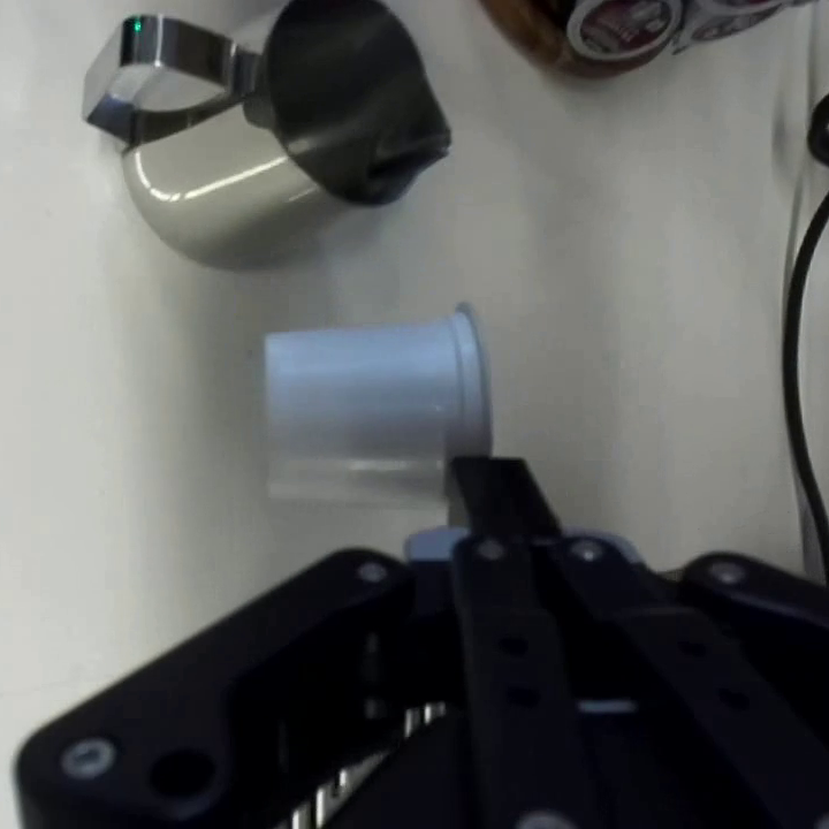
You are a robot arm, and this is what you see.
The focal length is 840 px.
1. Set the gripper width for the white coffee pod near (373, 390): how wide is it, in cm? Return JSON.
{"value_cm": 4.6}
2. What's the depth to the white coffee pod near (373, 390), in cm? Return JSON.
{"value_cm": 17.4}
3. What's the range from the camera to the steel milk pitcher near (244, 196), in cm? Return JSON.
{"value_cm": 26.2}
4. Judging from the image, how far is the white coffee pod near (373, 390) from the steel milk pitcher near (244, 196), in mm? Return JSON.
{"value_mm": 114}
